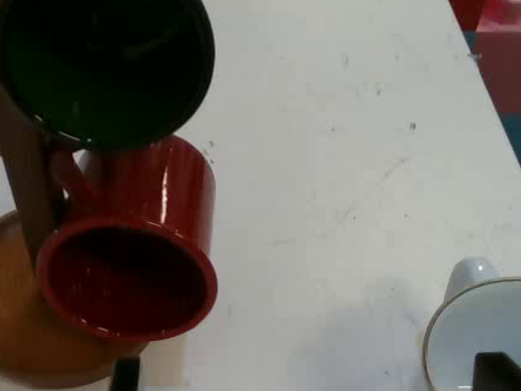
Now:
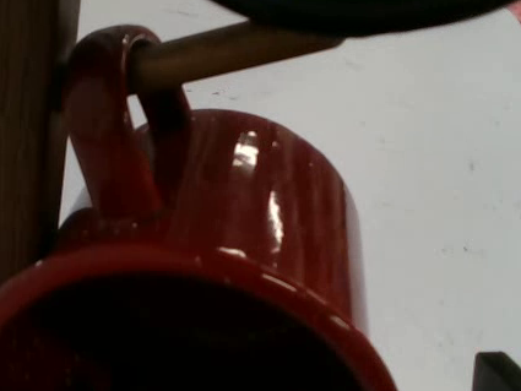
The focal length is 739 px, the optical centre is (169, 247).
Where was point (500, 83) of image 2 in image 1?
out of view
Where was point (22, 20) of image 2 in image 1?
[24, 139]
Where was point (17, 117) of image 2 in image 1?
[32, 171]
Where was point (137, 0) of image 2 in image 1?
out of view
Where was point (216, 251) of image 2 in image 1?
[120, 212]
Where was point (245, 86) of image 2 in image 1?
hidden
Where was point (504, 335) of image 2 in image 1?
[350, 184]
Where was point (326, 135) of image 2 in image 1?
[242, 64]
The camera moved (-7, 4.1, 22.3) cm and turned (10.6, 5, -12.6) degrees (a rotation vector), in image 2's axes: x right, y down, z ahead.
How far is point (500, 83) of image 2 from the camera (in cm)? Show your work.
Same point in image 1: out of view, so can't triangulate
Depth ~ 56.2 cm
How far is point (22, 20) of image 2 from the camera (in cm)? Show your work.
Same point in image 1: (24, 139)
Lens distortion: small
Corrected for the turn = (24, 139) rotated by (-10.6, -5, 12.6) degrees = (-29, 238)
Shift in y = 238 - 20 = 218 px
Pixels from centre = 238 - 247 = -9 px
Depth = (focal length * move down - pixels from centre * move ahead) / shift = (739 * 4.1 - (-9) * 22.3) / 218 = (3029.9 - (-200.7)) / 218 = 3230.6 / 218 = 14.8 cm
